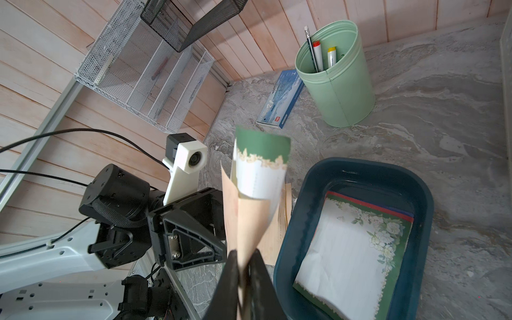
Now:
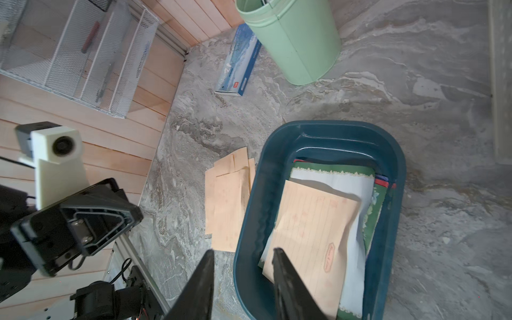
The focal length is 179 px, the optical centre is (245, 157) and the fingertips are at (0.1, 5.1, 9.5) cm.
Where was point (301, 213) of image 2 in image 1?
[336, 238]
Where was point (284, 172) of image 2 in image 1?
[321, 199]
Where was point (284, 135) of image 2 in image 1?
[324, 168]
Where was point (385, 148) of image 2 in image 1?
[415, 189]
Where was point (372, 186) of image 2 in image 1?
[399, 220]
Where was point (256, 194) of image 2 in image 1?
[295, 216]
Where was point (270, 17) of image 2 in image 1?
[324, 79]
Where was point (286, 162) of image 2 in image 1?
[322, 190]
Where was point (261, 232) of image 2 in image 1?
[298, 249]
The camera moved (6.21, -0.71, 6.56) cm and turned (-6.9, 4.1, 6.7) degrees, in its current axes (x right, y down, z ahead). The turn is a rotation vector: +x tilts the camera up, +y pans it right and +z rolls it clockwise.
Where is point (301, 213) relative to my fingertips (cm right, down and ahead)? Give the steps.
Same point in image 1: (336, 238)
Lens distortion: small
Corrected for the turn = (336, 238) rotated by (6.9, -4.1, -6.7) degrees = (324, 202)
Parallax in x = 324 - 301 = 23 px
Pixels from centre = 324 - 245 = 79 px
Depth = (focal length · move right - pixels from centre · move ahead) / parallax = (179 · 6.21 - 79 · 6.56) / 23 = (1111.59 - 518.24) / 23 = 593.35 / 23 = 25.8 cm
Right of the camera ≈ 8.0 cm
Down from the camera ≈ 7.5 cm
From the fingertips = (right, down, depth) - fingertips = (8.0, 7.5, 25.8) - (0.1, 5.1, 9.5) = (7.9, 2.4, 16.3) cm
Would closing now pinch that exact spot? no
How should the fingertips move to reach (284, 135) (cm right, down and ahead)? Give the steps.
Same point in image 1: (324, 168)
Lens distortion: small
Corrected for the turn = (324, 168) rotated by (6.9, -4.1, -6.7) degrees = (309, 138)
Parallax in x = 309 - 284 = 25 px
Pixels from centre = 309 - 245 = 64 px
Depth = (focal length · move right - pixels from centre · move ahead) / parallax = (179 · 6.21 - 64 · 6.56) / 25 = (1111.59 - 419.84) / 25 = 691.75 / 25 = 27.7 cm
Right of the camera = (x - centre x) · depth / focal length = (284 - 245) · 27.7 / 179 = 6.0 cm
Down from the camera = (y - centre y) · depth / focal length = (135 - 157) · 27.7 / 179 = -3.4 cm
From the fingertips = (right, down, depth) - fingertips = (6.0, -3.4, 27.7) - (0.1, 5.1, 9.5) = (5.9, -8.5, 18.2) cm
Would closing now pinch that exact spot? no
